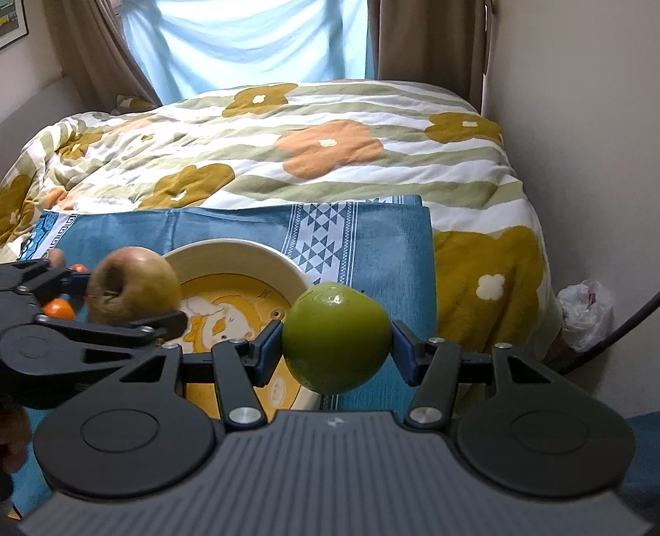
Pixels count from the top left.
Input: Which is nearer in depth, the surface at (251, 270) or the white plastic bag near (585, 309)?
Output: The surface at (251, 270) is in front.
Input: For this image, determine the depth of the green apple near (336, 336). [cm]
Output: 11.8 cm or so.
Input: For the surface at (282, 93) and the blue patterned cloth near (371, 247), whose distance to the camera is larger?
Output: The surface at (282, 93), I'd say.
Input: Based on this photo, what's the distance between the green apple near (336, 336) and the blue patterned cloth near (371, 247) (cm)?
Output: I'd say 17.3 cm.
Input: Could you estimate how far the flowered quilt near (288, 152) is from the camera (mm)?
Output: Maybe 768 mm.
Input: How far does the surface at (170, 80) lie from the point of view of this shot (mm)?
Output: The surface at (170, 80) sits about 1345 mm away.
